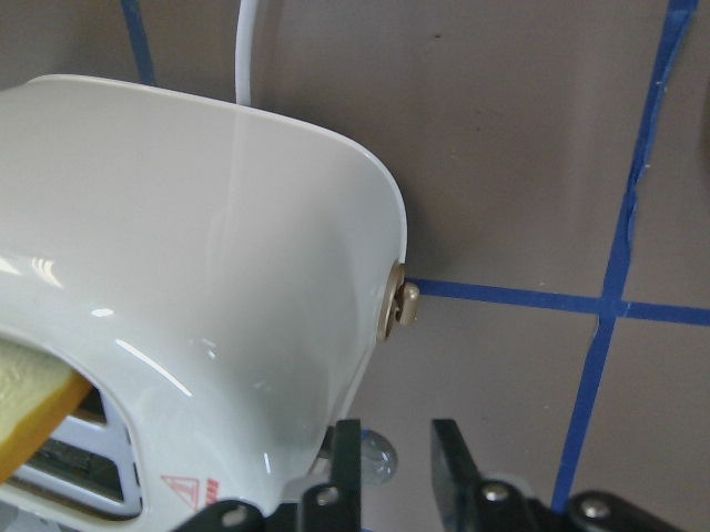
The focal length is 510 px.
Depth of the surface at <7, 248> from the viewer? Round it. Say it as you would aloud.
Fifteen centimetres
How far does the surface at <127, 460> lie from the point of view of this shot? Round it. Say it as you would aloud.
Seventeen centimetres
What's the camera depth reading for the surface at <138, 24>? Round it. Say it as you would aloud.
Twenty-six centimetres
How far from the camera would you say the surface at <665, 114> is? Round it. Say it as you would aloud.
Twenty-one centimetres
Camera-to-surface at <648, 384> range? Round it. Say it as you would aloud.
Twenty-eight centimetres
